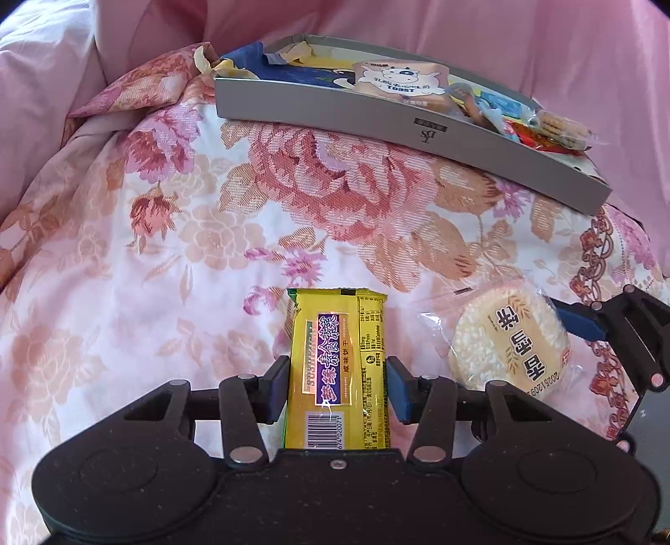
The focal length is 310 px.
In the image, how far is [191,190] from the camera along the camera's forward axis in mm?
227

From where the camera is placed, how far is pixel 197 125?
0.220 meters

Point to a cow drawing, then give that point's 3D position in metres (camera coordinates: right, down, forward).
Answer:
(398, 81), at (0.051, -0.178, 0.225)

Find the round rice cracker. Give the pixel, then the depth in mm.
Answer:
[509,338], 153 mm

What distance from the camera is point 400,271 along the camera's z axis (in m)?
0.218

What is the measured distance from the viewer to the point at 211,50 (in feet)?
0.890

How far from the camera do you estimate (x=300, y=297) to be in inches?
6.52

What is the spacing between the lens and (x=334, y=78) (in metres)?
0.296

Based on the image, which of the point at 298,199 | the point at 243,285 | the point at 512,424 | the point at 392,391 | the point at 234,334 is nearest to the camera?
the point at 512,424

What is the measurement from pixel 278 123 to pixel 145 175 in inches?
4.87

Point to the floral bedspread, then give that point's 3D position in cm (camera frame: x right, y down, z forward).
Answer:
(147,260), at (-13.9, -2.1, 19.7)

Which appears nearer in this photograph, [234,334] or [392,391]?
[392,391]

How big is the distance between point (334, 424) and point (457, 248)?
174 mm

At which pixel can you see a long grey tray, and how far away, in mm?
(377, 121), 201 mm

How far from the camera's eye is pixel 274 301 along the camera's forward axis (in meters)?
0.194

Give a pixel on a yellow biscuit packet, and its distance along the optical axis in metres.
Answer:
(337,373), 0.139 metres

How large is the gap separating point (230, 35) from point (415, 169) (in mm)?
318

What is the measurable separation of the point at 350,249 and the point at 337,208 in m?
0.035

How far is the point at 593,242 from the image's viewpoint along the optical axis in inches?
8.88

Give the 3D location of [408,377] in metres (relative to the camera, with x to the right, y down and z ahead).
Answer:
(0.027, 0.034, 0.114)

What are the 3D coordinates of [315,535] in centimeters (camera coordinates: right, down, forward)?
(-0.4, 4.1, 4.0)

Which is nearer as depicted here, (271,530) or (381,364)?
(271,530)
